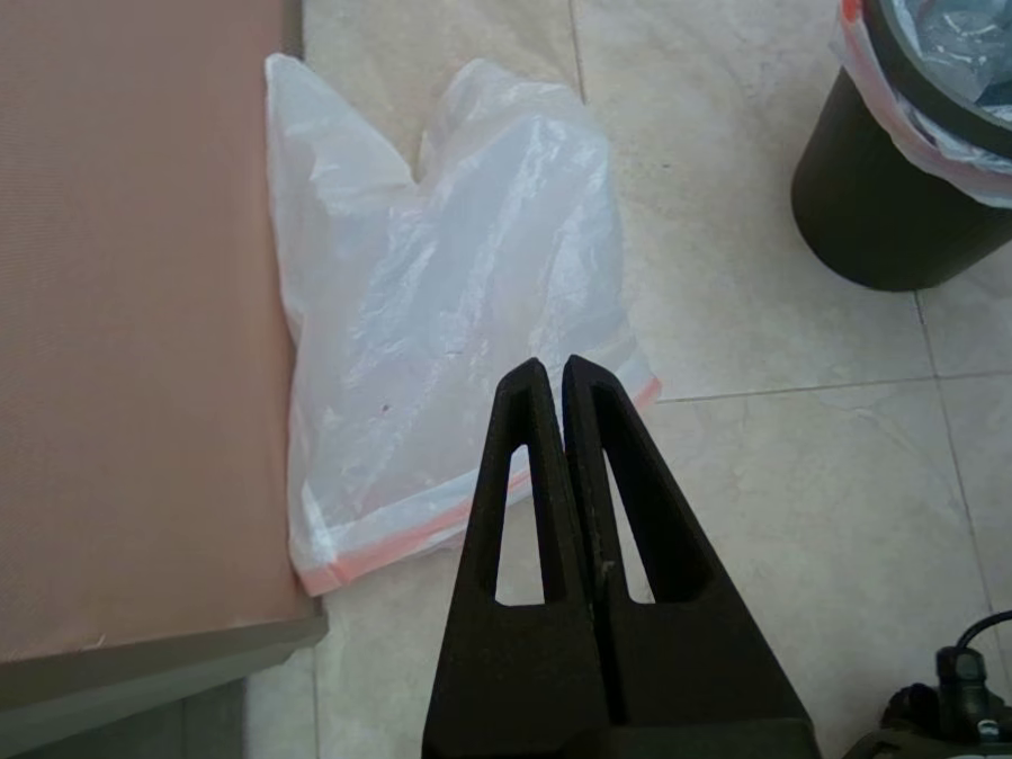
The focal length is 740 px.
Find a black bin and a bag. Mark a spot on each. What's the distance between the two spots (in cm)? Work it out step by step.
Black bin: pixel (897, 232), depth ≈ 64.4 cm
Bag: pixel (453, 268), depth ≈ 58.3 cm
Offset in the image plane ≈ 39.1 cm
Depth offset = 64.4 − 58.3 = 6.1 cm
Total distance = √(offset in the image plane² + depth offset²) = √(39.1² + 6.1²) = 39.6 cm
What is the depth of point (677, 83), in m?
0.797
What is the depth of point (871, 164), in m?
0.607
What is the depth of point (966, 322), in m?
0.726
